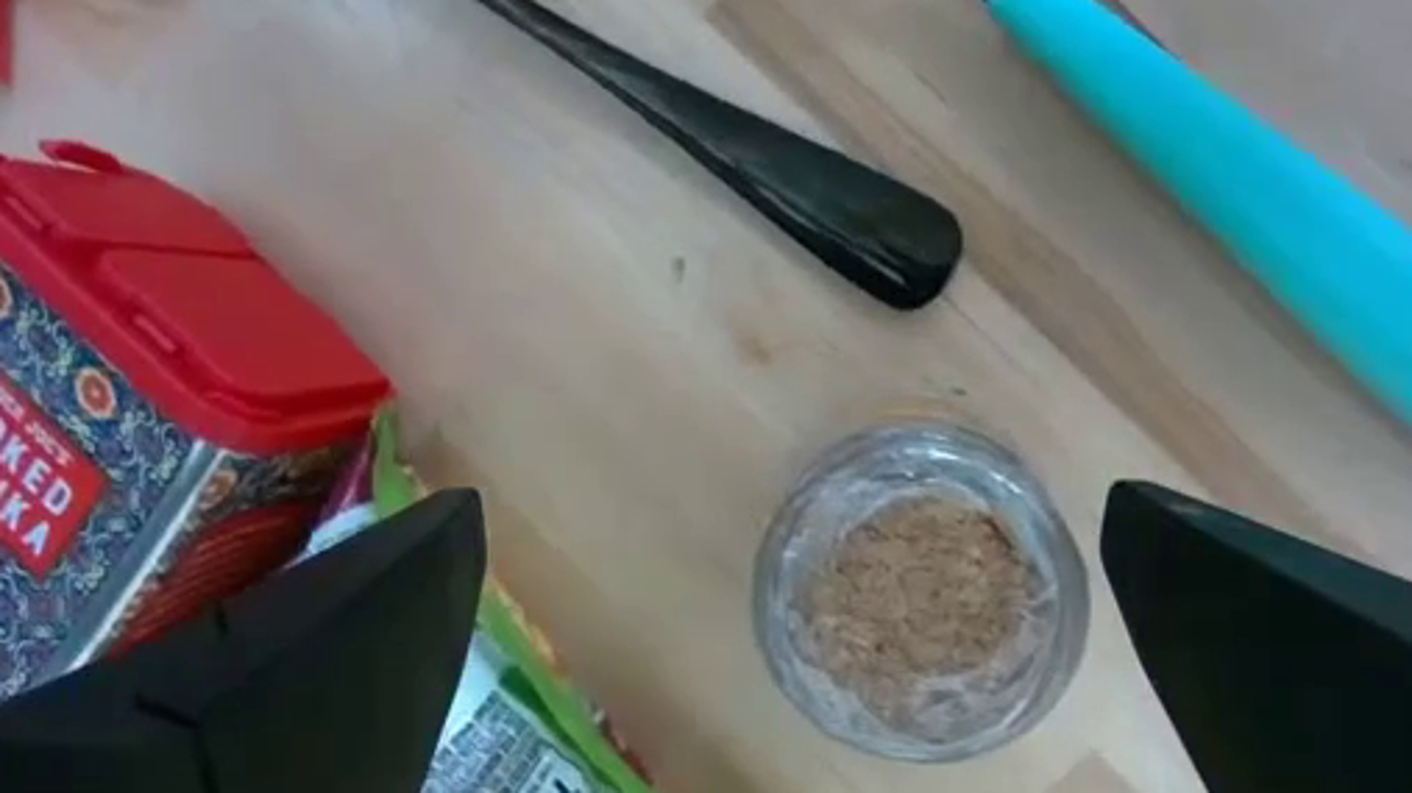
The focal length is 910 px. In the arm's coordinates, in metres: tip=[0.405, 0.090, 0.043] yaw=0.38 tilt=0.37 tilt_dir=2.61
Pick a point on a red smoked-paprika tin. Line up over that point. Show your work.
Red smoked-paprika tin: pixel (98, 446)
Going straight down, the gripper lands at: (818, 536)
Gap right in the image ~ -0.105 m
Gap up in the image ~ 0.007 m
Image right, in the arm's axes = (cos(yaw), sin(yaw)) = (cos(0.38), sin(0.38)) = (0.929, 0.371)
Image up, in the arm's axes = (-sin(yaw), cos(yaw)) = (-0.371, 0.929)
Move = gap right * image right + gap up * image up = -0.105 * (0.929, 0.371) + 0.007 * (-0.371, 0.929) = (-0.100, -0.032) m
New position = tip + move = (0.405, 0.090) + (-0.100, -0.032) = (0.305, 0.058) m
Distance to move = sqrt((-0.100)**2 + (-0.032)**2) = 0.105 m
Lined up before moving (within 0.02 m)? 0.105 >= 0.02, so no
